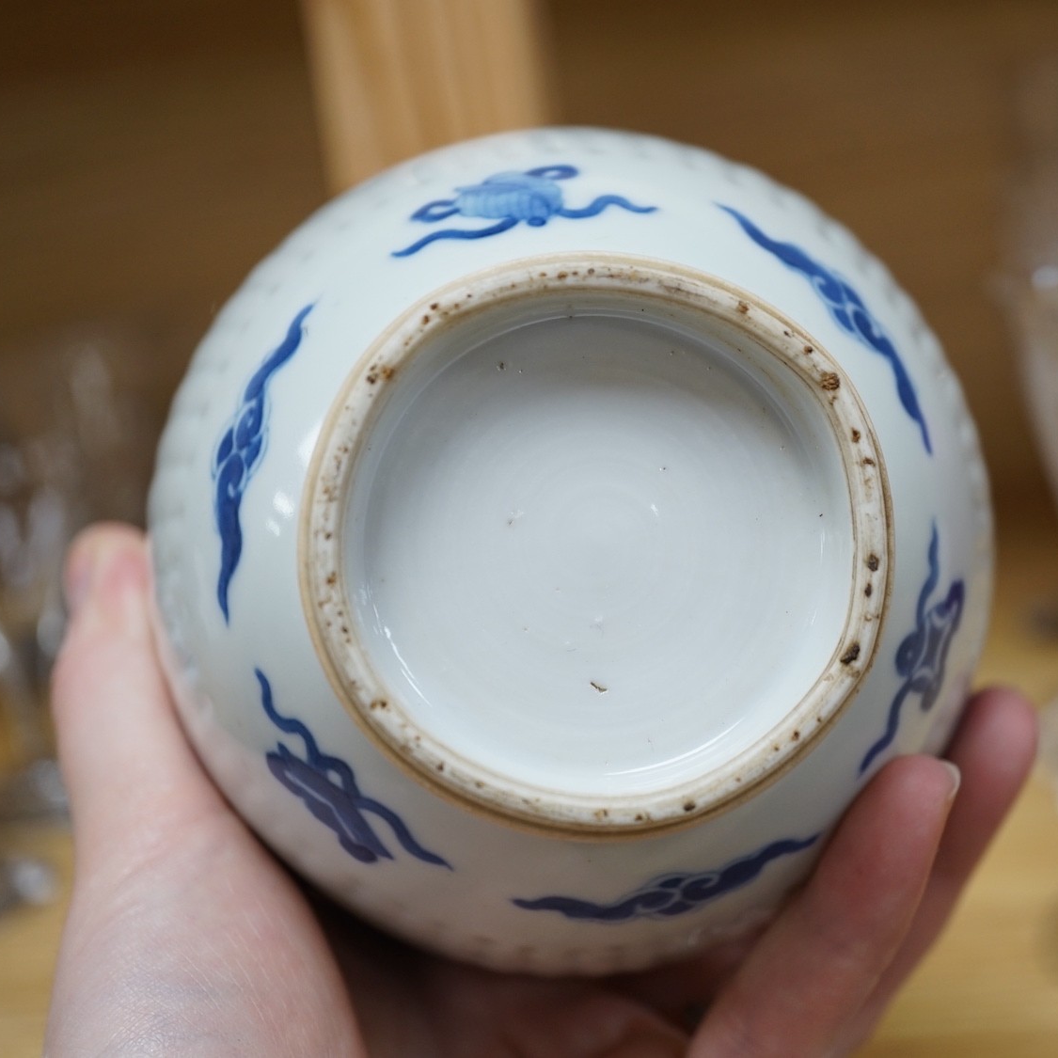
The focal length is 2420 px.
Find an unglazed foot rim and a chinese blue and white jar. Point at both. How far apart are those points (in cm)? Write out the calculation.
Unglazed foot rim: pixel (394, 491), depth: about 35.4 cm
Chinese blue and white jar: pixel (569, 547), depth: about 35.4 cm
Gap in the image plane: about 2.7 cm
Depth gap = 35.4 - 35.4 = 0.0 cm
Distance = sqrt(gap in the image plane^2 + depth gap^2) = sqrt(2.7^2 + 0.0^2) = 2.7 cm
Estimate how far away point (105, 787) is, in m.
0.412
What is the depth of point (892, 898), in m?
0.378
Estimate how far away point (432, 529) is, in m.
0.356
